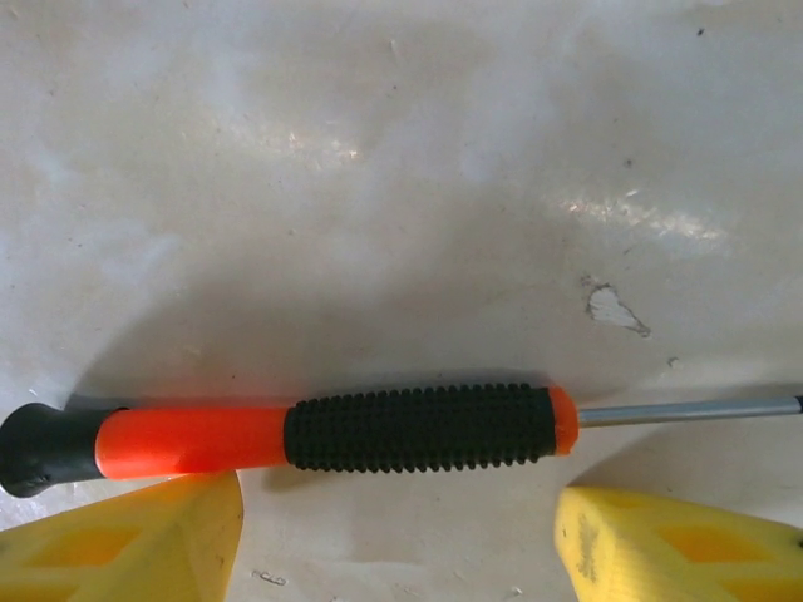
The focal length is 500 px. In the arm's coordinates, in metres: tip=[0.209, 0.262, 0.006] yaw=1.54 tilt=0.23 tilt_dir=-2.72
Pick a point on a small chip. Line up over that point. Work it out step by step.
Small chip: pixel (615, 307)
Spot straight below the gripper: (405, 492)
Error right in the image ~ 0.034 m
Error up in the image ~ 0.038 m
Image right, in the arm's axes = (cos(yaw), sin(yaw)) = (cos(1.54), sin(1.54)) = (0.031, 1.000)
Image up, in the arm's axes = (-sin(yaw), cos(yaw)) = (-1.000, 0.031)
Move = error right * image right + error up * image up = 0.034 * (0.031, 1.000) + 0.038 * (-1.000, 0.031) = (-0.037, 0.035) m
Goal = tip + move = (0.209, 0.262) + (-0.037, 0.035) = (0.172, 0.297) m
Length of the move = sqrt((-0.037)**2 + 0.035**2) = 0.051 m
Already lined up (within 0.02 m)? 0.051 >= 0.02, so no
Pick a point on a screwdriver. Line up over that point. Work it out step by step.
Screwdriver: pixel (378, 430)
Spot straight below the gripper: (405, 492)
Error right in the image ~ -0.004 m
Error up in the image ~ 0.018 m
Image right, in the arm's axes = (cos(yaw), sin(yaw)) = (cos(1.54), sin(1.54)) = (0.031, 1.000)
Image up, in the arm's axes = (-sin(yaw), cos(yaw)) = (-1.000, 0.031)
Move = error right * image right + error up * image up = -0.004 * (0.031, 1.000) + 0.018 * (-1.000, 0.031) = (-0.018, -0.003) m
Goal = tip + move = (0.209, 0.262) + (-0.018, -0.003) = (0.191, 0.259) m
Length of the move = sqrt((-0.018)**2 + (-0.003)**2) = 0.018 m
Already lined up (within 0.02 m)? 0.018 < 0.02, so yes
